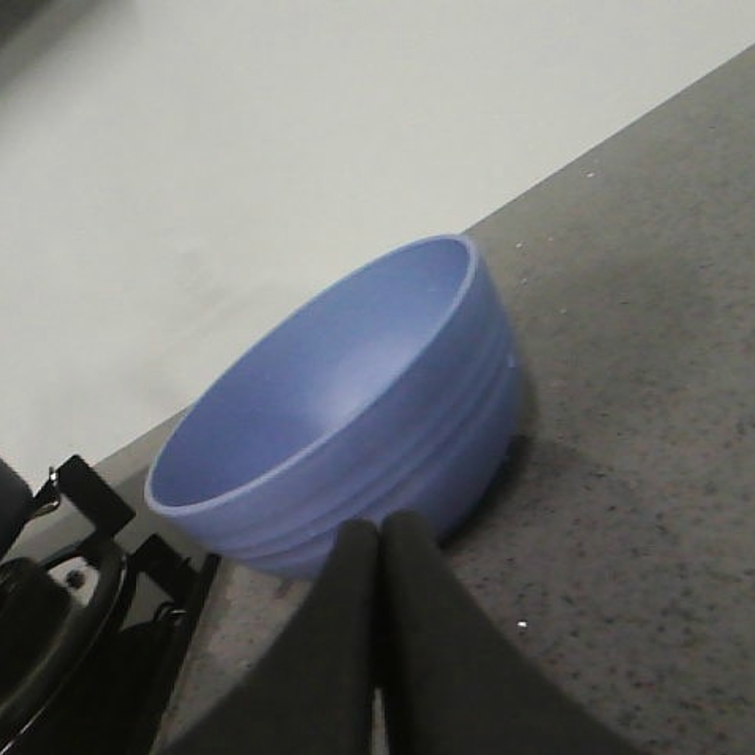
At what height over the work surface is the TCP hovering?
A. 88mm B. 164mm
A
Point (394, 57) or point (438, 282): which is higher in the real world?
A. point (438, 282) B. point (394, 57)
B
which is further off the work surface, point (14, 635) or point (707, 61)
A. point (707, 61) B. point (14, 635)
B
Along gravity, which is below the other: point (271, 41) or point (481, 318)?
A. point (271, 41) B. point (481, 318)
B
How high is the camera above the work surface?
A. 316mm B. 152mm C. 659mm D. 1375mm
B
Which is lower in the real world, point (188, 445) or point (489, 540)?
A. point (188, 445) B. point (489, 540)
B
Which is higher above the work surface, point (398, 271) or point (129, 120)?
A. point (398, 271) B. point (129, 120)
B
